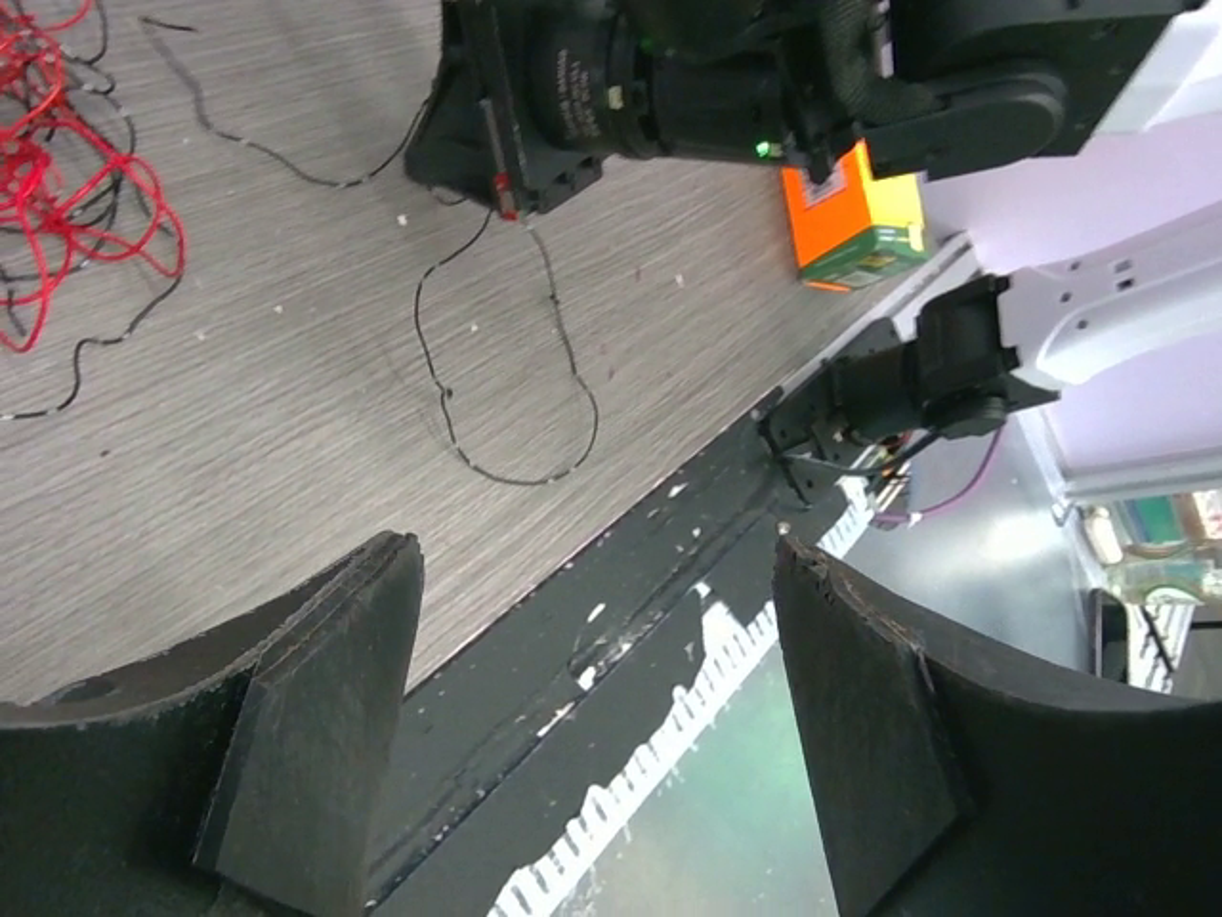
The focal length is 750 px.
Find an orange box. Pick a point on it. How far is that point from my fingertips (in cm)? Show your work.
Where the fingertips would meet: at (596, 554), depth ≈ 14.9 cm
Orange box: at (854, 224), depth ≈ 52.3 cm
Forward = object depth − fingertip depth = 52.3 − 14.9 = 37.4 cm
Right of the fingertips ≈ 17.2 cm
Down from the fingertips ≈ -18.5 cm
Distance = √(forward² + right² + down²) = √(37.4² + 17.2² + (-18.5)²) = 45.1 cm
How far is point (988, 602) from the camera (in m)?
0.64
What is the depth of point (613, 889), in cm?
37.3
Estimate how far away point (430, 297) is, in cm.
37.0
